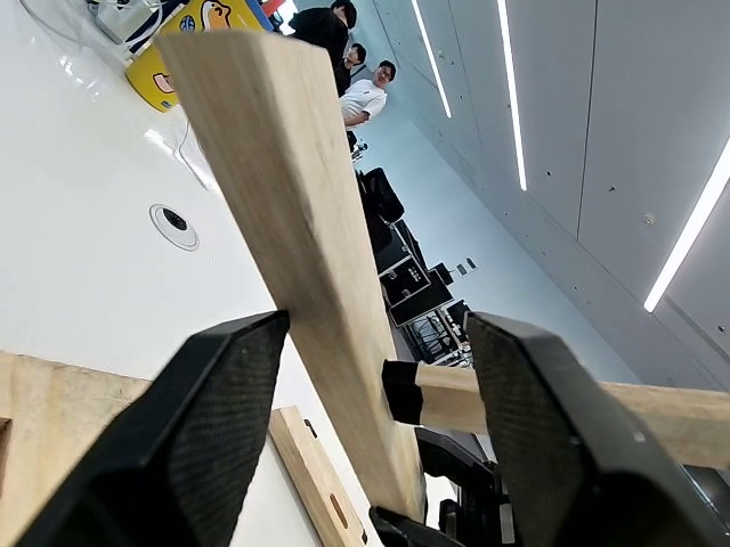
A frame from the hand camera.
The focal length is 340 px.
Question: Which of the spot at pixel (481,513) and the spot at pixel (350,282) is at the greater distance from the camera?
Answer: the spot at pixel (481,513)

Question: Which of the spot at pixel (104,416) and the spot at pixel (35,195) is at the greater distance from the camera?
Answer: the spot at pixel (35,195)

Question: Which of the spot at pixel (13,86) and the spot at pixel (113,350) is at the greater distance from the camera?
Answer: the spot at pixel (13,86)

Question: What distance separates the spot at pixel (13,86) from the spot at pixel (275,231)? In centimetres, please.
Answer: 37.6 cm

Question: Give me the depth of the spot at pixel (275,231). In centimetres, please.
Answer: 8.2 cm

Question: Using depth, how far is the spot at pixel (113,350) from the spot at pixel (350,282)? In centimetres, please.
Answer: 21.3 cm

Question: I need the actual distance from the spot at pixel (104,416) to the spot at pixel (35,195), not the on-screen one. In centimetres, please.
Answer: 18.0 cm

